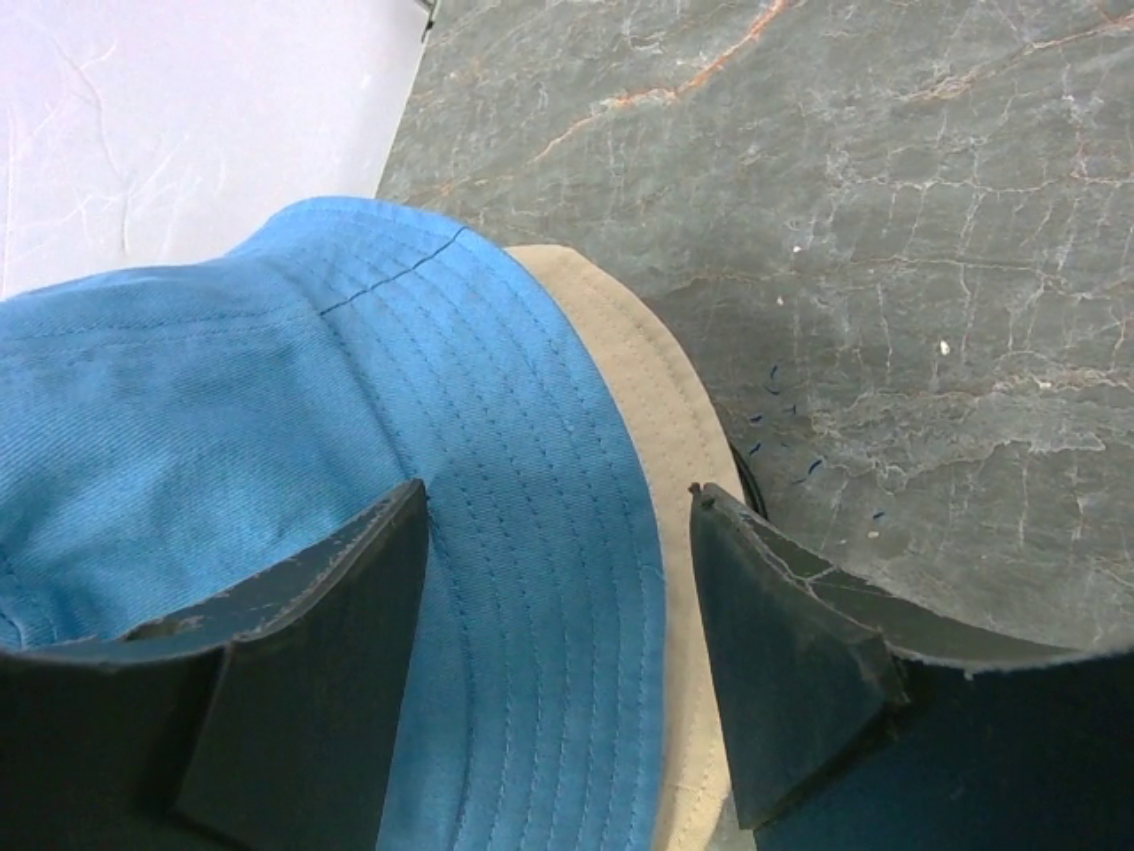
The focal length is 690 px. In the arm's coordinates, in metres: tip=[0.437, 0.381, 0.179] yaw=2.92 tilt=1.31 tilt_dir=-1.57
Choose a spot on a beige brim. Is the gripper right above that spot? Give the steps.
Beige brim: at (660, 394)
Spot straight below the gripper: (588, 513)
Error right in the picture: about 0.002 m
Error up in the picture: about 0.037 m
Picture right, in the arm's axes = (cos(yaw), sin(yaw)) = (cos(2.92), sin(2.92)) = (-0.976, 0.220)
Picture up, in the arm's axes = (-sin(yaw), cos(yaw)) = (-0.220, -0.976)
Move = error right * picture right + error up * picture up = 0.002 * (-0.976, 0.220) + 0.037 * (-0.220, -0.976) = (-0.010, -0.036) m
Target = tip + move = (0.437, 0.381) + (-0.010, -0.036) = (0.427, 0.345) m
Distance to move = sqrt((-0.010)^2 + (-0.036)^2) = 0.037 m
Lined up (within 0.02 m)? 0.037 >= 0.02, so no
